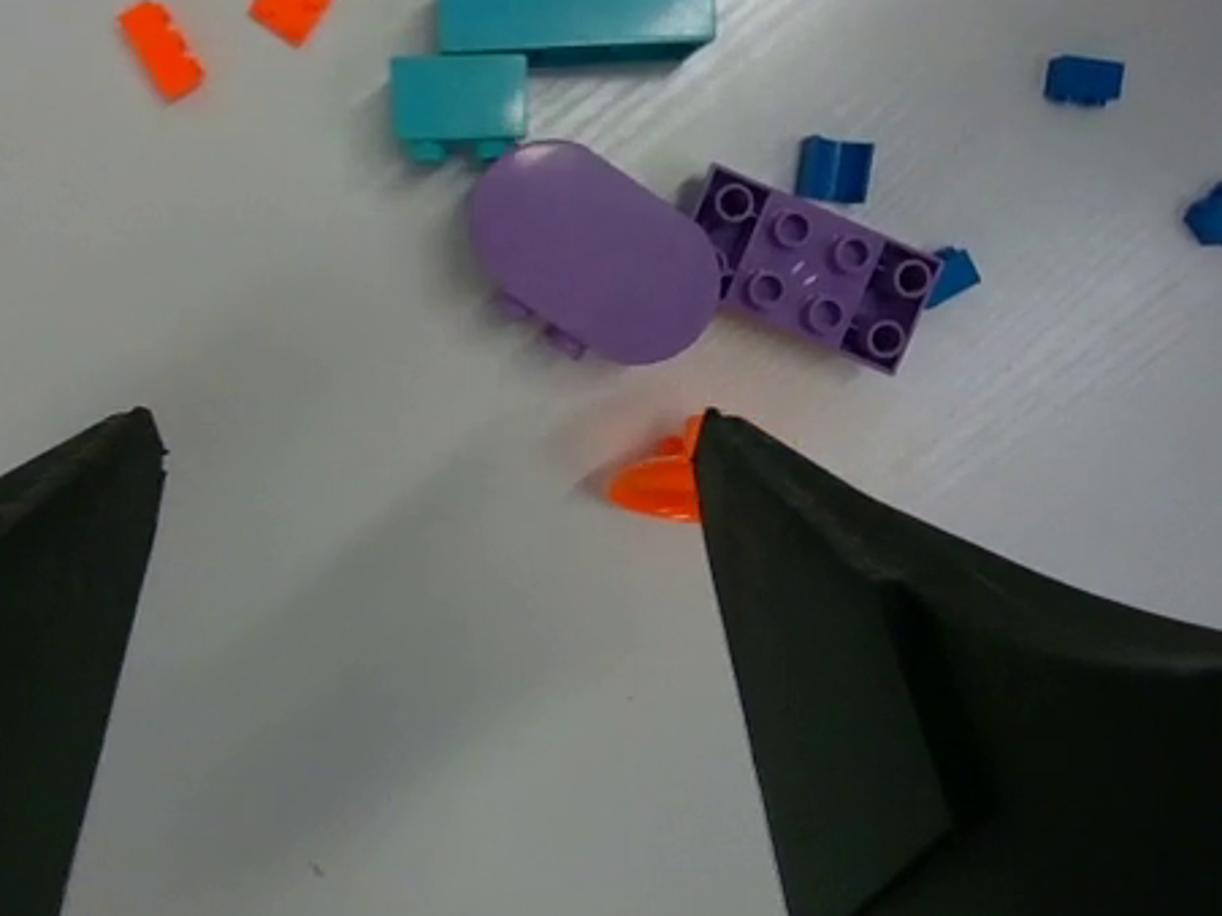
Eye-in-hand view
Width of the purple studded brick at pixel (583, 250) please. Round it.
Approximately 4 cm.
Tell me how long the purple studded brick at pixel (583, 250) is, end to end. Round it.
I'd guess 6 cm.
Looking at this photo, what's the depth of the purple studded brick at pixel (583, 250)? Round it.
Approximately 25 cm.
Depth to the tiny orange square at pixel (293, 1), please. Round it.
Looks like 27 cm.
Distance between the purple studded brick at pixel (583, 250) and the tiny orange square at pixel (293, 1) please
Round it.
roughly 10 cm
